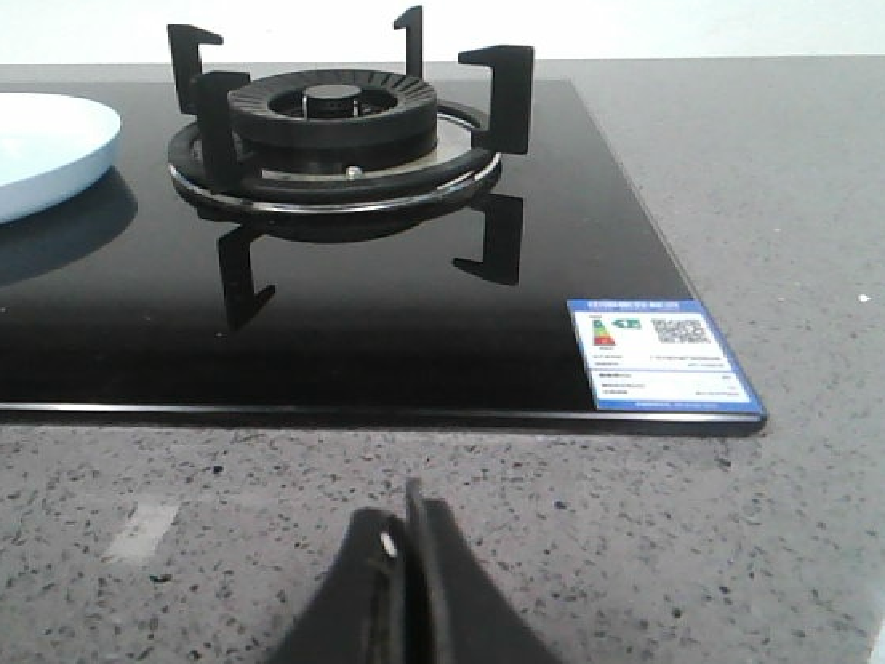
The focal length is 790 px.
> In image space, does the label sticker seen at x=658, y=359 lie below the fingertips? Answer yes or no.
No
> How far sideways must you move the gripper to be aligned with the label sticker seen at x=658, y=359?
Right by 81 mm
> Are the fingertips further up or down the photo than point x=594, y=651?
Up
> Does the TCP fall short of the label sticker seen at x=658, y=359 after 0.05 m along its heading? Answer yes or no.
Yes
